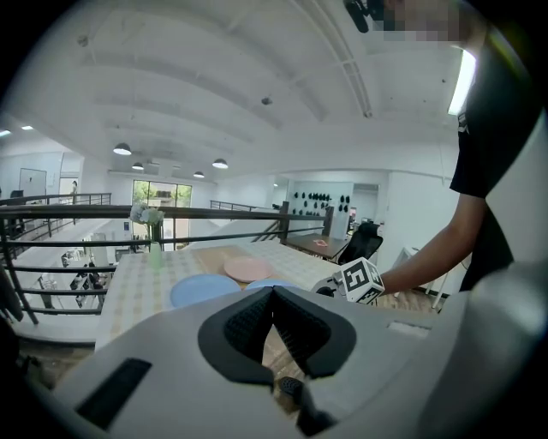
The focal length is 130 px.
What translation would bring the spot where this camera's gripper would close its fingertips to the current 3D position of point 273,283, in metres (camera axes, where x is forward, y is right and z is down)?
(0.419, -0.006, 0.216)

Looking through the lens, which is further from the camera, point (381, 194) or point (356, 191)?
point (356, 191)

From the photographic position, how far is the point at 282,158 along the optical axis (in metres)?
3.650

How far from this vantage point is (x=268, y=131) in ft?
11.367

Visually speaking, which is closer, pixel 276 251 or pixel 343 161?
pixel 276 251

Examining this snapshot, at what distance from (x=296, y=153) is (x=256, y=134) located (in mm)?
1452

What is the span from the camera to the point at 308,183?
490.6cm

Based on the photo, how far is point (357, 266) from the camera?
0.239 m

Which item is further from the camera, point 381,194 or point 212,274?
point 381,194

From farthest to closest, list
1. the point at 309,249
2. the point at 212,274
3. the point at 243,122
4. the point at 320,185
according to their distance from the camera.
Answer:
the point at 320,185 → the point at 243,122 → the point at 309,249 → the point at 212,274

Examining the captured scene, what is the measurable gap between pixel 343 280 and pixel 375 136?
3415 mm

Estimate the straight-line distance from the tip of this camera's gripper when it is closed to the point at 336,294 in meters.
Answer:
0.248

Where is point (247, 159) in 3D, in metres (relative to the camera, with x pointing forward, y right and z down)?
(4.374, -0.905, -2.204)

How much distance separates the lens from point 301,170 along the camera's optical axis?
10.918ft

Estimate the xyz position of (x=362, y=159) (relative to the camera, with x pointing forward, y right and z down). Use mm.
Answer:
(2372, 1972, -1349)

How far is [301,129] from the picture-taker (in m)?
3.119

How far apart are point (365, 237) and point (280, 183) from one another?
13.669 feet

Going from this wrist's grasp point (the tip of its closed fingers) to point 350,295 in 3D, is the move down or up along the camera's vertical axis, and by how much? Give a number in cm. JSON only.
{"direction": "down", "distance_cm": 9.7}

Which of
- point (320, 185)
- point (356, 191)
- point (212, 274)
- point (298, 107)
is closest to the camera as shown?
point (212, 274)

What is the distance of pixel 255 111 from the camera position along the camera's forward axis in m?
2.694

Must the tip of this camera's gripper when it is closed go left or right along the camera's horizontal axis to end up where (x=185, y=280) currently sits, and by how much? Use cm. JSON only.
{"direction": "left", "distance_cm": 35.0}

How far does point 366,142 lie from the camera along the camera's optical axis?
2258 mm

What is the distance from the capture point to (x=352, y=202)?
413.3 centimetres

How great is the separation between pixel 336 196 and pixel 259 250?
4170mm

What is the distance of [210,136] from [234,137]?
804mm

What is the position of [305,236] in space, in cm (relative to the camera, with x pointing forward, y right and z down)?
(184.5, 46.8, 22.1)

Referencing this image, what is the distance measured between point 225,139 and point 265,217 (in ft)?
12.767
